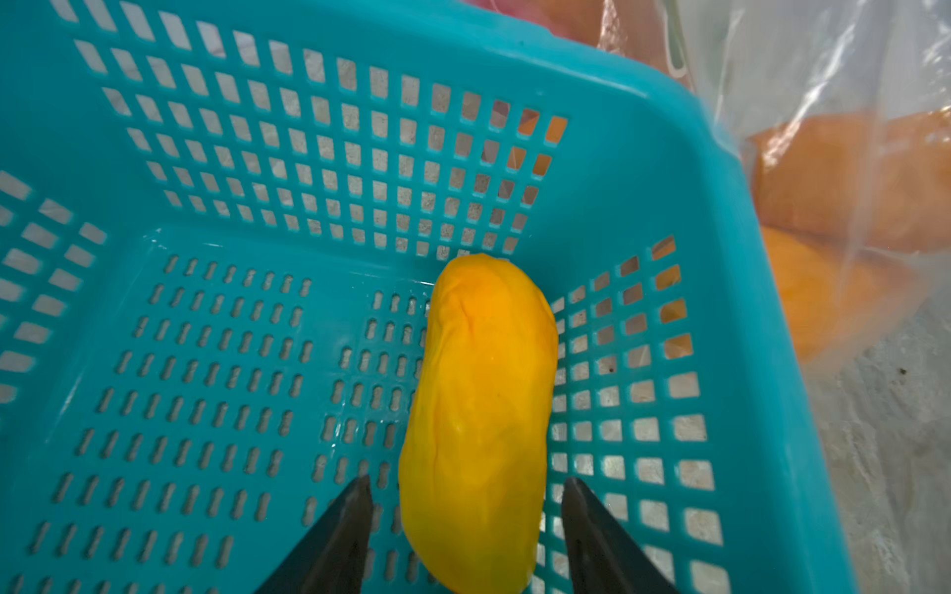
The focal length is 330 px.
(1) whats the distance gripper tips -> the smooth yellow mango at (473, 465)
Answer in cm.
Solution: 1 cm.
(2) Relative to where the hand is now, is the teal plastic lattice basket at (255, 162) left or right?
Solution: Left.
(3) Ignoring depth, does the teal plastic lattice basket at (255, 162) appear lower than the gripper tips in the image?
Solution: No.
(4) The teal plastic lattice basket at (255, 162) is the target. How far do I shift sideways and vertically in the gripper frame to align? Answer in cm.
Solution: 9 cm to the left, 7 cm up.
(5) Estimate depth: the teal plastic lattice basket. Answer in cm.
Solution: 15 cm.
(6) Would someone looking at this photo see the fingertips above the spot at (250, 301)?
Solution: No.
